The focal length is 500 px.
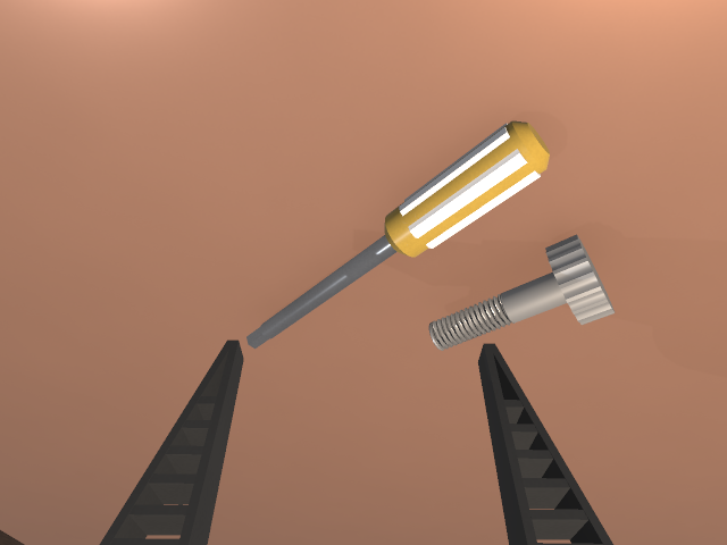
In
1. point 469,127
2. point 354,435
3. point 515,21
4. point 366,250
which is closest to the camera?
point 515,21

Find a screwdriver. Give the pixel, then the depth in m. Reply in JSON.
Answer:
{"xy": [433, 212], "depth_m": 0.150}

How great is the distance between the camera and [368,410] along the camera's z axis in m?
0.257

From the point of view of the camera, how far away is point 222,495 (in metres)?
0.335

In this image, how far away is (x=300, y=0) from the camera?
0.128 metres

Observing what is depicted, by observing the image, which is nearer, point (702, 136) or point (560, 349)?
point (702, 136)

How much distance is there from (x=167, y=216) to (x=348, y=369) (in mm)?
106

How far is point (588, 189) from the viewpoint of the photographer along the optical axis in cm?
16.2

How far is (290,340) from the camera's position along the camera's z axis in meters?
0.221

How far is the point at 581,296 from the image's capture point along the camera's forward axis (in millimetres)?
157

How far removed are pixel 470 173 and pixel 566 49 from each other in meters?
0.040

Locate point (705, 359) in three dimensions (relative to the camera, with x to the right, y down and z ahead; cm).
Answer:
(14.9, 3.8, 21.8)

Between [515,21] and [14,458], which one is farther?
[14,458]

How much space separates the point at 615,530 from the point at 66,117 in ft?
1.315

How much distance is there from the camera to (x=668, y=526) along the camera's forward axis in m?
0.340

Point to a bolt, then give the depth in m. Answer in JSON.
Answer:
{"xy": [533, 298], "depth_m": 0.171}

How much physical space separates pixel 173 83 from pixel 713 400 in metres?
0.267

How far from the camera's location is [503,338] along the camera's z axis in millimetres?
214

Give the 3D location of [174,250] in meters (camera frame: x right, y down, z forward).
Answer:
(-0.071, -0.008, 0.187)
